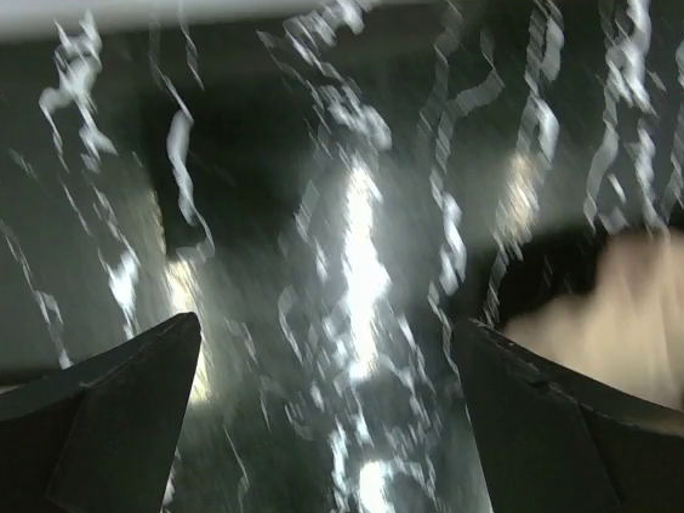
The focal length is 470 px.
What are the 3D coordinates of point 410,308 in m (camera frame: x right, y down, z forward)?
(0.040, 0.031, 0.277)

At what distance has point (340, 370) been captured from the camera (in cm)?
27.6

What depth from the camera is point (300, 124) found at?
236mm

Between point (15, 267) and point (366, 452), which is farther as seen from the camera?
point (366, 452)

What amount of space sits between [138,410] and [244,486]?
0.697 feet

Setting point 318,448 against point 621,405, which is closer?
point 621,405

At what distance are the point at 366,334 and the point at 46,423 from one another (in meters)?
0.217

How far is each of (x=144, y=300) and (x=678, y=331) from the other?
0.940 feet

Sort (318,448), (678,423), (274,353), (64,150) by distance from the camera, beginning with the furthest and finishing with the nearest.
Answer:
(318,448), (274,353), (64,150), (678,423)

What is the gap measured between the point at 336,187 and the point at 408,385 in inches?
5.12

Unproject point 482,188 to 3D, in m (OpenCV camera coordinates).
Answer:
(0.079, -0.038, 0.268)

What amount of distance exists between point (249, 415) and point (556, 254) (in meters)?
0.208

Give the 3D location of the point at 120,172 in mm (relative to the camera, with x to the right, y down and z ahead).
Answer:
(-105, -40, 222)

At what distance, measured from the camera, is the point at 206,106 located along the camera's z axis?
0.735ft

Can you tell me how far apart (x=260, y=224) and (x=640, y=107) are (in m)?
0.230

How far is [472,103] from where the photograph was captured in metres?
0.254

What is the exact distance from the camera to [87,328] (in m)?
0.236

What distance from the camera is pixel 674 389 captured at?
26.2 cm

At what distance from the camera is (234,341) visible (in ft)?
0.842

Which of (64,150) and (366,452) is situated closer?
(64,150)

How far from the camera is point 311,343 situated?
0.878 feet

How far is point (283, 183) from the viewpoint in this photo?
242mm

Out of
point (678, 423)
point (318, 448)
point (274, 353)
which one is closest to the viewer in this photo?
point (678, 423)
